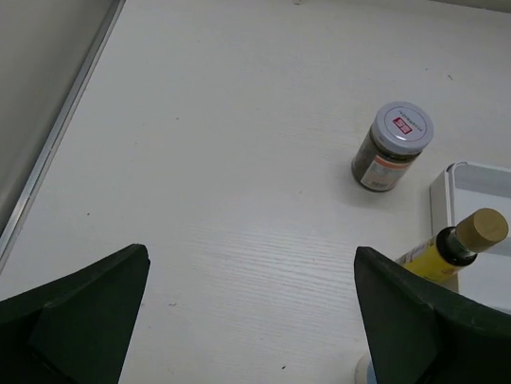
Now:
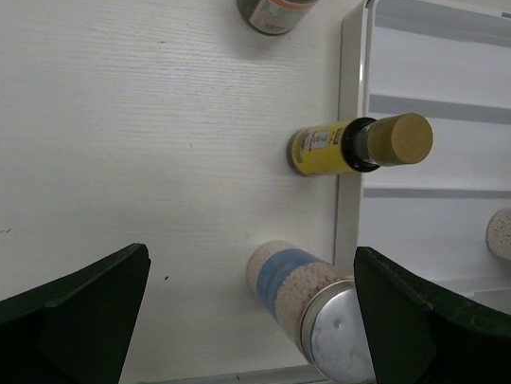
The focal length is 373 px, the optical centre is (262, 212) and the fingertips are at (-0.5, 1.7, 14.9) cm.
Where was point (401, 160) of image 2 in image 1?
[487, 240]
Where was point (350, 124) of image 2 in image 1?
[440, 232]
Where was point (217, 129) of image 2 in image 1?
[334, 251]
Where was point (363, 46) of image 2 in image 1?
[448, 197]
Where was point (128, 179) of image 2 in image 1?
[265, 280]
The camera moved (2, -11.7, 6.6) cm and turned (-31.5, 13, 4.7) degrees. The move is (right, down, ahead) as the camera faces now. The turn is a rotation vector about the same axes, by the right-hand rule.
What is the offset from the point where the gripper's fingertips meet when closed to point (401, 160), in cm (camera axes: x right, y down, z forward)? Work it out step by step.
Match in image 1: (487, 240)
Lens distortion: small
Corrected for the turn = (487, 240) rotated by (31.5, -13, -4.7) degrees = (396, 12)
Parallax in y = 12 - 160 = -148 px
Pixels from centre = 12 - 212 = -200 px
Depth = (focal length · move down - pixels from centre · move ahead) / parallax = (373 · (-11.7) - (-200) · 6.6) / (-148) = (-4364.1 - (-1320)) / (-148) = -3044.1 / (-148) = 20.6 cm
Right of the camera = (x - centre x) · depth / focal length = (401 - 262) · 20.6 / 373 = 7.7 cm
Down from the camera = (y - centre y) · depth / focal length = (160 - 212) · 20.6 / 373 = -2.9 cm
Offset = (right, down, depth) - fingertips = (7.7, -2.9, 20.6) - (-0.5, 1.7, 14.9) = (8.2, -4.6, 5.7) cm
Between the fingers? no
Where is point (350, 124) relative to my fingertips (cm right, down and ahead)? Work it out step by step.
Match in image 1: (440, 232)
Lens distortion: small
Corrected for the turn = (440, 232) rotated by (31.5, -13, -4.7) degrees = (352, 4)
Parallax in y = 4 - 124 = -120 px
Pixels from centre = 4 - 212 = -208 px
Depth = (focal length · move down - pixels from centre · move ahead) / parallax = (373 · (-11.7) - (-208) · 6.6) / (-120) = (-4364.1 - (-1372.8)) / (-120) = -2991.3 / (-120) = 24.9 cm
Right of the camera = (x - centre x) · depth / focal length = (350 - 262) · 24.9 / 373 = 5.9 cm
Down from the camera = (y - centre y) · depth / focal length = (124 - 212) · 24.9 / 373 = -5.9 cm
Offset = (right, down, depth) - fingertips = (5.9, -5.9, 24.9) - (-0.5, 1.7, 14.9) = (6.4, -7.6, 10.0) cm
Between the fingers? no
